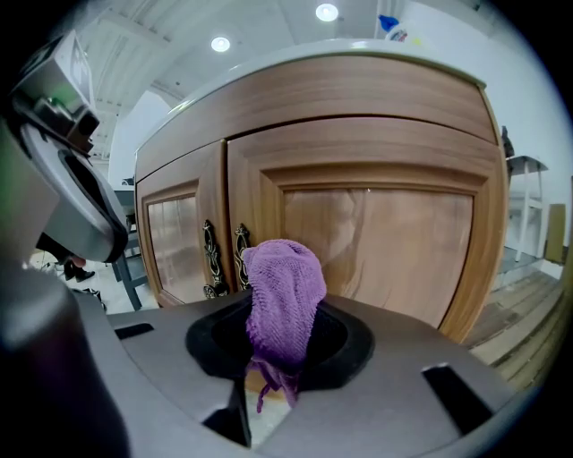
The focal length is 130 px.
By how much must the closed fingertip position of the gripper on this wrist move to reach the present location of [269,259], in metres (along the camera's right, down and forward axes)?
(-0.002, -0.031, -0.023)

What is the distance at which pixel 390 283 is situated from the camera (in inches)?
3.50

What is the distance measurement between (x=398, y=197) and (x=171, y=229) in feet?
0.885

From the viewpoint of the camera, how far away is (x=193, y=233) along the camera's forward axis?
0.148 metres

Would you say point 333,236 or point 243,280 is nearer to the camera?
point 333,236

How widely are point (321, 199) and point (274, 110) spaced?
0.084m

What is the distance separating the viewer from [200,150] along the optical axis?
0.396 feet

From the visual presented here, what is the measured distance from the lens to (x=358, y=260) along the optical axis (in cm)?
9.6

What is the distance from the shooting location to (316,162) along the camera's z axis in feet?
0.292

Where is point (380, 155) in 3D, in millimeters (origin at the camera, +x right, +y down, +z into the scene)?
(66, -47, 74)

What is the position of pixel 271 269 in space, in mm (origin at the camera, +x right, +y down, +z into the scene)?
(-7, 27, 79)

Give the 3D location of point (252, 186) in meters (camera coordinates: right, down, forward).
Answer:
(-0.026, -0.032, 0.108)

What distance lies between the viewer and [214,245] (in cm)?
12.5

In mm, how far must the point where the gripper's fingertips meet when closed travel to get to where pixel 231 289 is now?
56

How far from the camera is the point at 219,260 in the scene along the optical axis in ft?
0.422

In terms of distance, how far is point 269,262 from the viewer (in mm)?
82

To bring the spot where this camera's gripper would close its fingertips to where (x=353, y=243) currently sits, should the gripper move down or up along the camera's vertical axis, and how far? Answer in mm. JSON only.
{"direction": "up", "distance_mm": 39}

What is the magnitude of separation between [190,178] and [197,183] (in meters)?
0.014

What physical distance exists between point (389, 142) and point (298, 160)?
0.066 metres

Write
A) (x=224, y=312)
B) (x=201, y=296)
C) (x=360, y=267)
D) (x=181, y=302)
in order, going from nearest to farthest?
(x=224, y=312)
(x=360, y=267)
(x=201, y=296)
(x=181, y=302)

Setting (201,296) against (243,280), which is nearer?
(243,280)

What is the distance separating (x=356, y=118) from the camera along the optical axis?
0.074 metres

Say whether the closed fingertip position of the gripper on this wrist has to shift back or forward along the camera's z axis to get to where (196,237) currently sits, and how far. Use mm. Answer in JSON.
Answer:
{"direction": "forward", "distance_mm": 40}

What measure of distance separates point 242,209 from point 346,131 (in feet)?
0.333

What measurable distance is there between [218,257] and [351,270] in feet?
0.404

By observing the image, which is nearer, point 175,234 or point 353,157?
point 353,157

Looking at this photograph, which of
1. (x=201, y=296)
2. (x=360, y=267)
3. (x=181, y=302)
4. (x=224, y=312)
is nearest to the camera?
(x=224, y=312)
